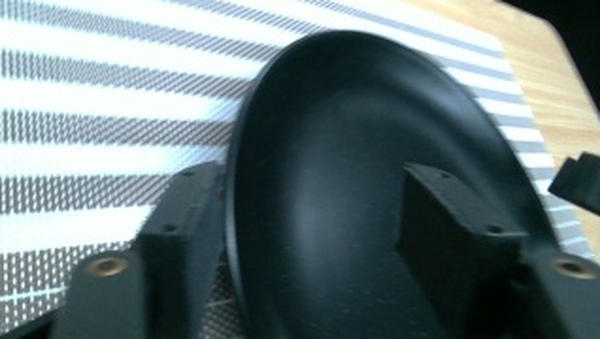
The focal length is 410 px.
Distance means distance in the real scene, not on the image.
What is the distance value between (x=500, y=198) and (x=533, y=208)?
0.74 inches

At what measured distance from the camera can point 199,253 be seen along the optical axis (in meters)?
0.078

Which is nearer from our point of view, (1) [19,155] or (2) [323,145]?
(1) [19,155]

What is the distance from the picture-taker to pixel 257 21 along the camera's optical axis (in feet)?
0.676

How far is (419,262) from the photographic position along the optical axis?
0.307ft

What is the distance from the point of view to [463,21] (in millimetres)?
361

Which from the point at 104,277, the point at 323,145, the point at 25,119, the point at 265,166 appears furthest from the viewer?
the point at 323,145

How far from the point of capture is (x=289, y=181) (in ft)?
0.559

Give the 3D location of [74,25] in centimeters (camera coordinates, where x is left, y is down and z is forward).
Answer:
(8.3, -5.3, 14.6)

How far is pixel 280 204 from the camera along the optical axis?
16.3 cm

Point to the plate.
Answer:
[329,95]

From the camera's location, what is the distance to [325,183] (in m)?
0.184

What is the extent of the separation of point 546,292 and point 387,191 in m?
0.144

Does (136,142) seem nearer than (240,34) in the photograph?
Yes

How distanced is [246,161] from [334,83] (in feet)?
0.245

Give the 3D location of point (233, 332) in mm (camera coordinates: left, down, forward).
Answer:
(23, 56, 140)

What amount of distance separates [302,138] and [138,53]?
76mm

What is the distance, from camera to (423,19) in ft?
1.040
